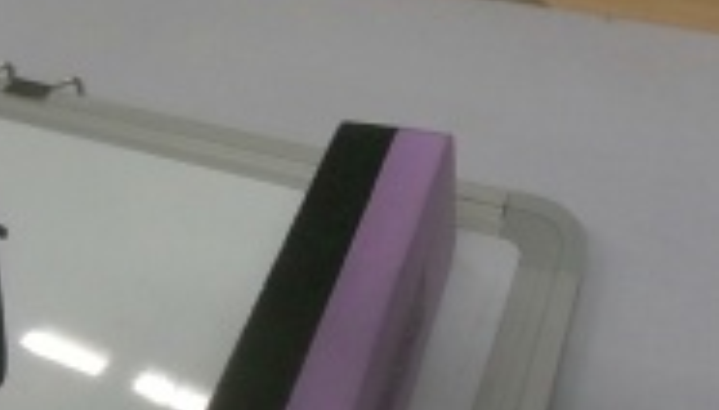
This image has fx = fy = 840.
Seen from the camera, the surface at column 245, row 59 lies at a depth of 13 inches.
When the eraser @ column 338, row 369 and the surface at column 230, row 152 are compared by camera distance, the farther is the surface at column 230, row 152.
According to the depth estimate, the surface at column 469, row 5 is 13 inches from the camera.
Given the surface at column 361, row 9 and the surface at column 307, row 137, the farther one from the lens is the surface at column 361, row 9.
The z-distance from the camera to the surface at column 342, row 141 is 8 inches.
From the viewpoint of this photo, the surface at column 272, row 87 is 12 inches away.
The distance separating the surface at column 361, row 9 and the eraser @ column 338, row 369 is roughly 8 inches.
